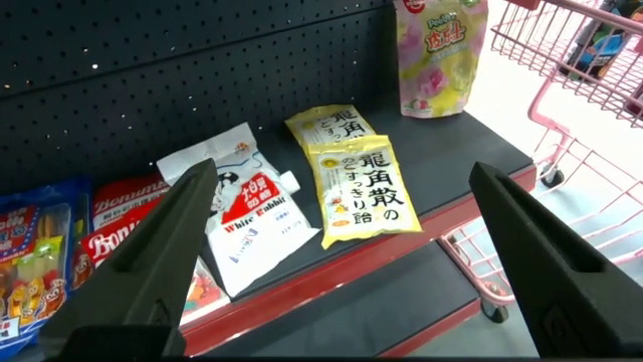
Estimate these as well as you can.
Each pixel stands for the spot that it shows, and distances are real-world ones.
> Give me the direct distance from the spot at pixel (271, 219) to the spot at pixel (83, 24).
roughly 32.2 cm
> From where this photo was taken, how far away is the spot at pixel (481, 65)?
roughly 65.6 cm
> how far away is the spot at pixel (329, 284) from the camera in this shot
roughly 43.3 cm
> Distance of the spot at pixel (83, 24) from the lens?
roughly 38.2 cm
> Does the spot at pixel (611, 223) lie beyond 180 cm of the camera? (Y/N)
N
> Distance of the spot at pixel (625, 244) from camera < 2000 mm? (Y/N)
Y
